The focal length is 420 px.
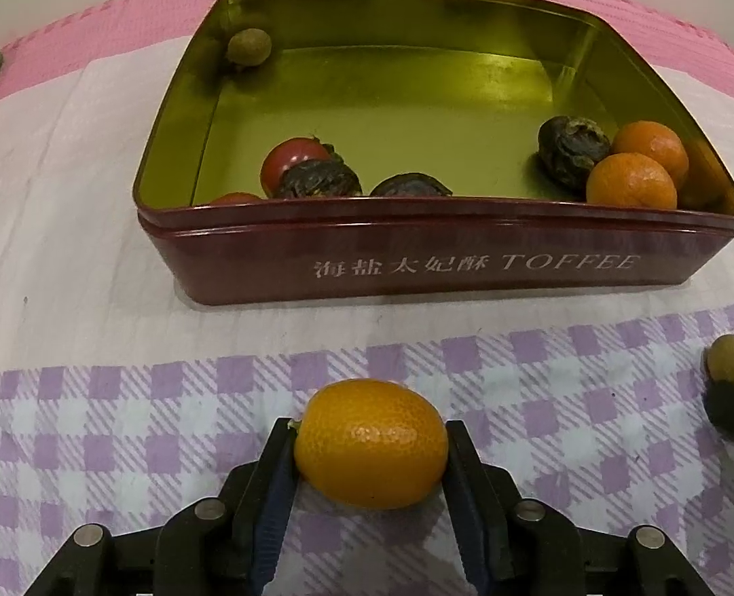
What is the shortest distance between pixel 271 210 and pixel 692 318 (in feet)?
0.605

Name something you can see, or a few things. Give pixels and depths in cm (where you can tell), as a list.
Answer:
- small orange (371, 447): 9.5 cm
- purple checked cloth (27, 440): 11.4 cm
- tomato (292, 161)
- longan (249, 47): 20.2 cm
- dark red toffee tin (434, 263): 13.2 cm

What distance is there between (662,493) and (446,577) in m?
0.089

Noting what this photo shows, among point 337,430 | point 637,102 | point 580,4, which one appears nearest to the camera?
point 337,430

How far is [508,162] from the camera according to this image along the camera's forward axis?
0.613 ft

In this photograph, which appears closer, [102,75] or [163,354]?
[163,354]

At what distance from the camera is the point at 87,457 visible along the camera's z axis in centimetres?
11.5

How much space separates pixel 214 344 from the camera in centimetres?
13.8

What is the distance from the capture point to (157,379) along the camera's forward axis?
131mm

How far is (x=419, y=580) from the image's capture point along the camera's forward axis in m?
0.105

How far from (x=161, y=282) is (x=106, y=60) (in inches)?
9.07

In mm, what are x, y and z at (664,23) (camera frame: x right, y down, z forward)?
(368, -351, 336)

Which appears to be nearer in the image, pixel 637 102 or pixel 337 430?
pixel 337 430

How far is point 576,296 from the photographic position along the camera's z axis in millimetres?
154

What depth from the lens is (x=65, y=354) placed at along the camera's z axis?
13.2 cm

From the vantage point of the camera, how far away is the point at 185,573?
55mm

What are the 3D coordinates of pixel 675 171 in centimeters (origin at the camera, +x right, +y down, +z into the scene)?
(14.3, -6.1, 15.0)

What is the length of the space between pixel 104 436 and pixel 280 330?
0.075 m
